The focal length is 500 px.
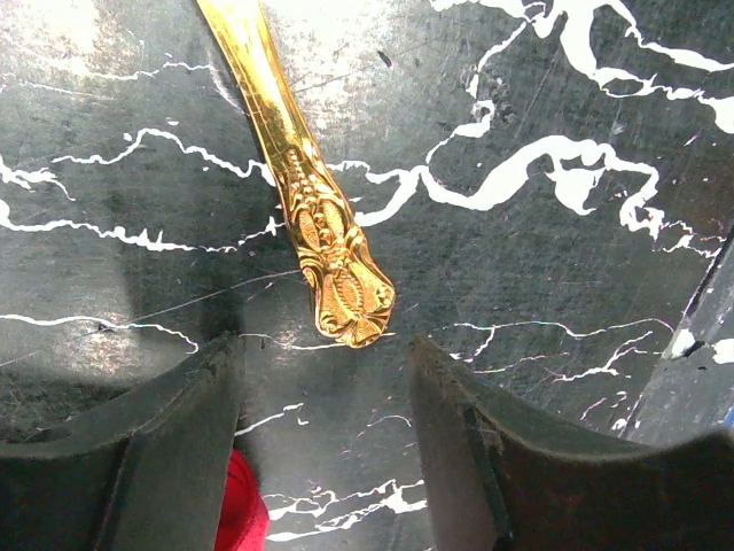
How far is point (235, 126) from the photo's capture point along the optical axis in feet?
0.396

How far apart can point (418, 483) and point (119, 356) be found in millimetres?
131

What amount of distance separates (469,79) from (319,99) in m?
0.042

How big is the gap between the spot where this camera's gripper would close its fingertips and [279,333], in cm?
1.4

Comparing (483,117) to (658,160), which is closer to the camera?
(483,117)

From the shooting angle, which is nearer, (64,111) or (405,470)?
(64,111)

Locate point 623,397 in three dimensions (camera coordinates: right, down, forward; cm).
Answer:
(11.2, 5.4, 22.5)

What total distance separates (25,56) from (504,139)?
0.402 ft

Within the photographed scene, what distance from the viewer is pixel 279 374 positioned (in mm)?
158

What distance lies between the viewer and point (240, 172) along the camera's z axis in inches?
4.97

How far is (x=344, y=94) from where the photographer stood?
0.126 m

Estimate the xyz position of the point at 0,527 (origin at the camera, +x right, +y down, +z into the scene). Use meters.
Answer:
(-0.035, 0.024, 0.043)

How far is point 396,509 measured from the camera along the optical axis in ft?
0.684

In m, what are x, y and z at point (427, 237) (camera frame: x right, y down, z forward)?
(0.018, -0.012, 0.154)

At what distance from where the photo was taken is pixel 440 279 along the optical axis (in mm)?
163

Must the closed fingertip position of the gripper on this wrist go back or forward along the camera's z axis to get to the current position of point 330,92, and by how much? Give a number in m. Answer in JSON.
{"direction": "back", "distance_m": 0.024}

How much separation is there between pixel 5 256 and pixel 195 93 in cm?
6.2

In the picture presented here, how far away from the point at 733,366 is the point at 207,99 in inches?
10.28

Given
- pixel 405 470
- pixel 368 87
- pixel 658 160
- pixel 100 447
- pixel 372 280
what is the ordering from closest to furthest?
pixel 100 447
pixel 368 87
pixel 372 280
pixel 658 160
pixel 405 470

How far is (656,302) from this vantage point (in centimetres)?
20.3

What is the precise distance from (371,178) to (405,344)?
61 millimetres

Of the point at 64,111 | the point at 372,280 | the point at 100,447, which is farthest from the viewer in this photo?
the point at 372,280

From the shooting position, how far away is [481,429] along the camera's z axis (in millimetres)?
79

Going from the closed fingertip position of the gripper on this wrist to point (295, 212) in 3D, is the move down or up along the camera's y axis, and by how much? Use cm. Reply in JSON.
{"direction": "up", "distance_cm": 3.6}

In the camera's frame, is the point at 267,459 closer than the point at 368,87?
No

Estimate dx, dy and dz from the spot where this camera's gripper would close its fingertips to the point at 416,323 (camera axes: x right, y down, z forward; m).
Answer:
(0.030, -0.003, 0.019)

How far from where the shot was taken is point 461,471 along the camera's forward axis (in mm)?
88
